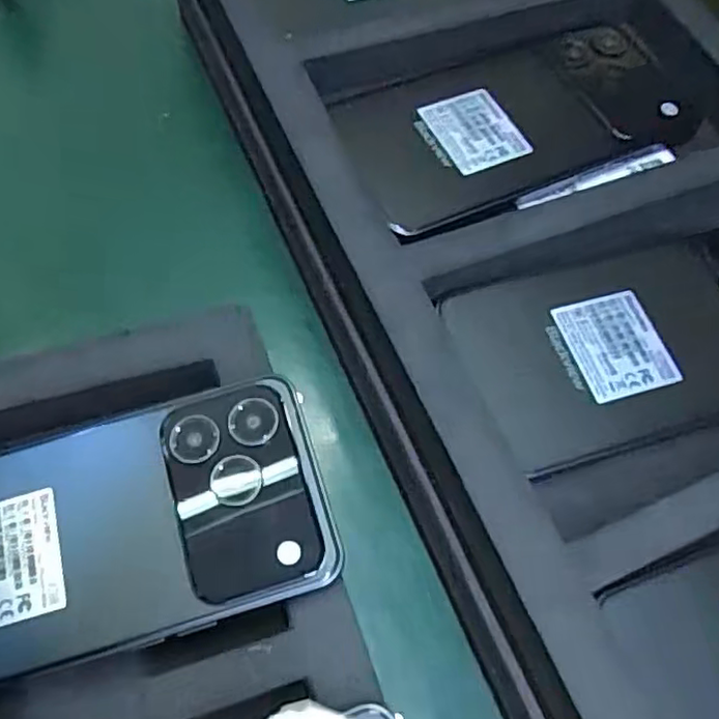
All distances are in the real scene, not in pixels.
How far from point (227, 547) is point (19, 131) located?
0.39m

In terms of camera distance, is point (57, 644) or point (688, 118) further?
point (688, 118)

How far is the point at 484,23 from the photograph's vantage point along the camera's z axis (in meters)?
0.32

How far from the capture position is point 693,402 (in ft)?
0.79

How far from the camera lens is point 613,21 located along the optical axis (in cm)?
32.7

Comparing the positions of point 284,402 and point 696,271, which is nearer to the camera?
point 284,402

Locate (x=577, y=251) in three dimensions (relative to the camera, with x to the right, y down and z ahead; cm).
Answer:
(8.4, -4.1, 26.1)

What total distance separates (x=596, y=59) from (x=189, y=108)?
0.916 ft

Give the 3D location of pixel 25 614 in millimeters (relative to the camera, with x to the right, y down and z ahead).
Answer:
(-105, 80, 198)

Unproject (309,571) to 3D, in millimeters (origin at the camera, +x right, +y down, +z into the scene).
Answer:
(-16, 67, 201)

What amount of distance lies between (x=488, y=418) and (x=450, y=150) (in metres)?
0.12

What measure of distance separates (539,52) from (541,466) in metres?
0.21

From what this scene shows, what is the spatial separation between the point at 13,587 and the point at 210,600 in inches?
2.50

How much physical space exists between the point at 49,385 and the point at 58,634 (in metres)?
0.09

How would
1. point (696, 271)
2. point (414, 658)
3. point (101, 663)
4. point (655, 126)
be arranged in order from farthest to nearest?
point (655, 126) → point (696, 271) → point (414, 658) → point (101, 663)

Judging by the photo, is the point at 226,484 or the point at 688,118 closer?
the point at 226,484

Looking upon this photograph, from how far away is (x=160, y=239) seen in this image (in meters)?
0.55

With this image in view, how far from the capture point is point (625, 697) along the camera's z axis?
0.18 meters

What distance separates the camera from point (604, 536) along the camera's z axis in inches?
7.84

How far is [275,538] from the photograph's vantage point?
20.5 centimetres

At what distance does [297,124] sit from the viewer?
0.886 feet

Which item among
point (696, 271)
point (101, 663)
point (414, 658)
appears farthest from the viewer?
point (696, 271)

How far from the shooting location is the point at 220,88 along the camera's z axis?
0.34m
